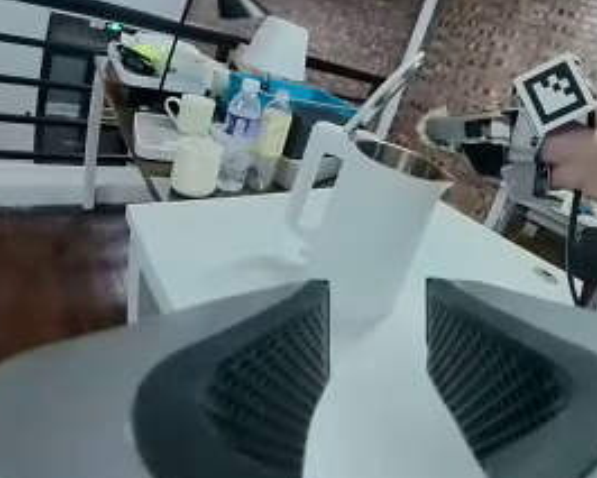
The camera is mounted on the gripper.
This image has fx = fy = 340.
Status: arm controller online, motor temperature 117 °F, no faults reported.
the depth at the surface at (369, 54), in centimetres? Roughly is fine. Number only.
278
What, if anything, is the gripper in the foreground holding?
The gripper isn't holding anything.
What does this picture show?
A gripper points toward a white pitcher-like kettle with its lid raised on a white table, with mugs and bottles on another table behind it and a hand holding a device with a square black-and-white marker on the right.
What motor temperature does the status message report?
The motor temperature is 117 °F.
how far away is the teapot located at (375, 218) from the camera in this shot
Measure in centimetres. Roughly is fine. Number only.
41
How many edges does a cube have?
A cube has 12 edges.
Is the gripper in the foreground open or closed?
Open
